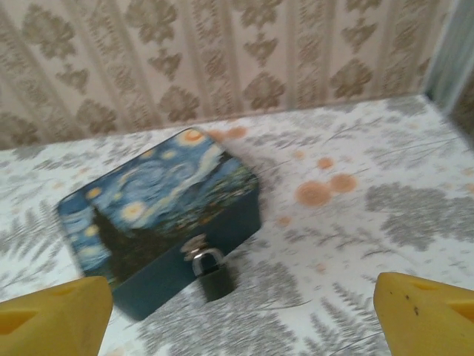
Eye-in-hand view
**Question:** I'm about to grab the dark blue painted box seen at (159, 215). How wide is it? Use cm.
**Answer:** 17.1cm

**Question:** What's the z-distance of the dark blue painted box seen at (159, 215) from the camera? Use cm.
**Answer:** 26.2cm

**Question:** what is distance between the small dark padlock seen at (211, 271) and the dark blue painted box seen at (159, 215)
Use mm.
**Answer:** 71mm

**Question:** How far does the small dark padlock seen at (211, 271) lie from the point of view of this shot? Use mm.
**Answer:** 273mm

